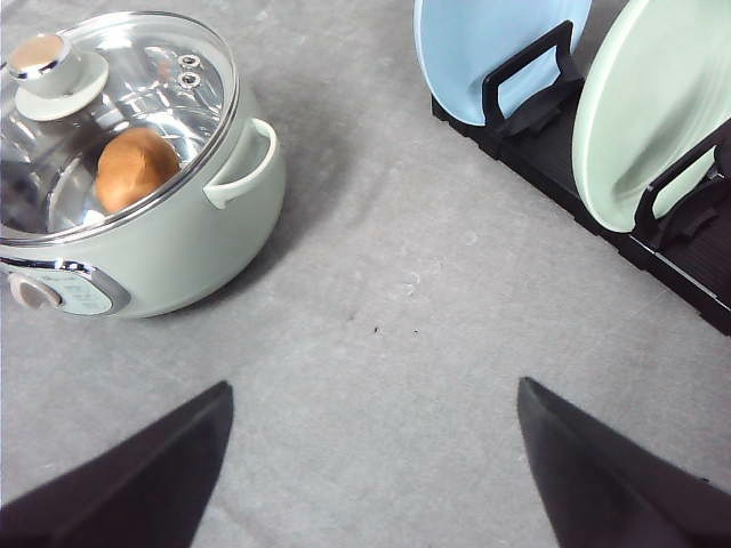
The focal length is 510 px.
### What distance is the surface at x=682, y=159 from the camera at? Give it in inches. Just the number.
14.8

### What distance is the surface at x=449, y=167 from the camera at? Give it in inches. Just the number.
19.8

### What distance is the surface at x=105, y=341 from the camera at? Give it in inches. Just the number.
18.2

### What distance is the surface at x=610, y=333 from the camera at? Give it in inches. Just the number.
15.7

### What distance is the surface at x=211, y=211 from the camera at? Give it in inches. Just the number.
15.1

### What distance is the surface at x=170, y=300 from the camera at? Give it in inches. Just the number.
16.6

